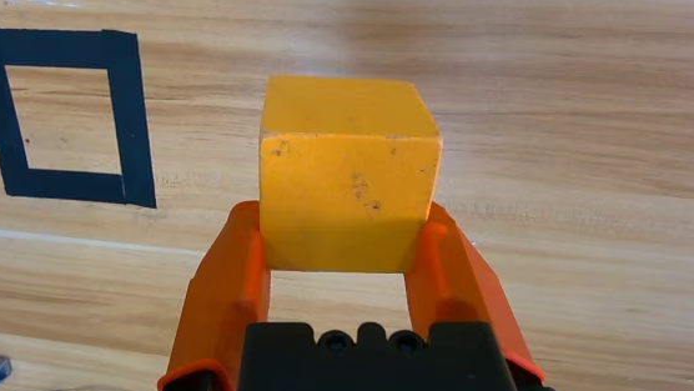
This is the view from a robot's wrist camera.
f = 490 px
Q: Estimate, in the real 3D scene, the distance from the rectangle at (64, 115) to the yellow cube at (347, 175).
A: 224 millimetres
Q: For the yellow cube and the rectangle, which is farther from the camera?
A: the rectangle
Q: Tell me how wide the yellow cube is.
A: 43 millimetres
